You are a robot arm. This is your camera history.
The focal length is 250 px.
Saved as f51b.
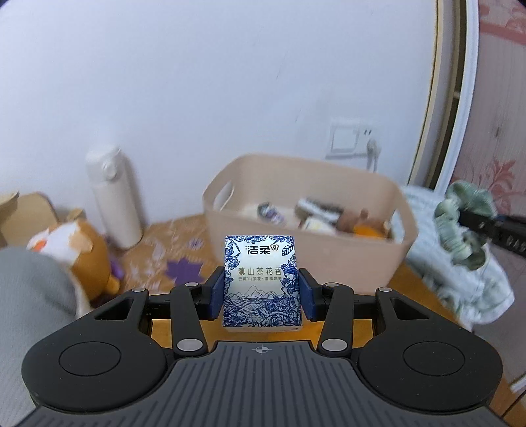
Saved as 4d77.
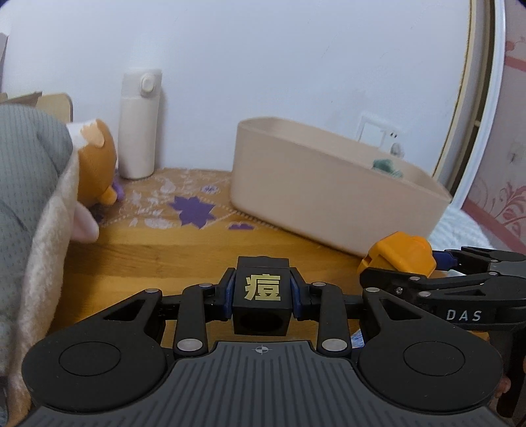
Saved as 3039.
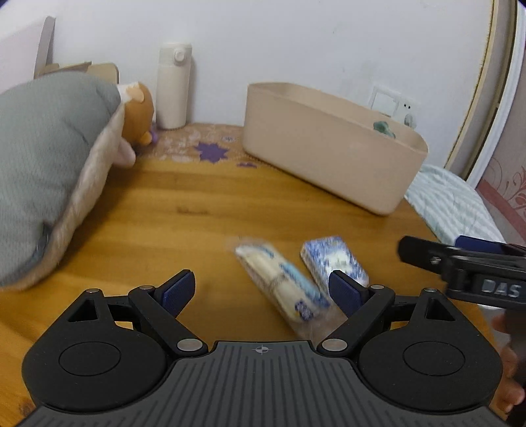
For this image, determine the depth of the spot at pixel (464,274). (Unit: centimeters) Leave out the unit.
9.6
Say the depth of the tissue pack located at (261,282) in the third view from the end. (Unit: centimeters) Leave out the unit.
13.8
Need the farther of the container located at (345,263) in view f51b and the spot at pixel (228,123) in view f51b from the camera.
spot at pixel (228,123) in view f51b
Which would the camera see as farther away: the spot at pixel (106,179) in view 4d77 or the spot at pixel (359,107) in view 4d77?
spot at pixel (359,107) in view 4d77
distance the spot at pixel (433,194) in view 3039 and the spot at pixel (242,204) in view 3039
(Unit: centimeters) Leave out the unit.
41.4
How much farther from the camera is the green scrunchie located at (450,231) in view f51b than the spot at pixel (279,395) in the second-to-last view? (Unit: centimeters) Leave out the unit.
13.9
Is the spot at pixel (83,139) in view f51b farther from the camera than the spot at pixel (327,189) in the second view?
yes
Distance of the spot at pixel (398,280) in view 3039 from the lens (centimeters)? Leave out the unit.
25.3
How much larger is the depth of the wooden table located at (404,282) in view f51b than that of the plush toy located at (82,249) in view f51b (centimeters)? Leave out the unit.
9.9
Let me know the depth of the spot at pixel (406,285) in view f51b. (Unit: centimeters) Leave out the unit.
35.5
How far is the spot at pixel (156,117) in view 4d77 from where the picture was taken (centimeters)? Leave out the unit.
34.4
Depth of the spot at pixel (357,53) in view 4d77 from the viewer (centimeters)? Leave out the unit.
40.8
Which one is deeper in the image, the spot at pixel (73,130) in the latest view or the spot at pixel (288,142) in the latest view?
spot at pixel (288,142) in the latest view
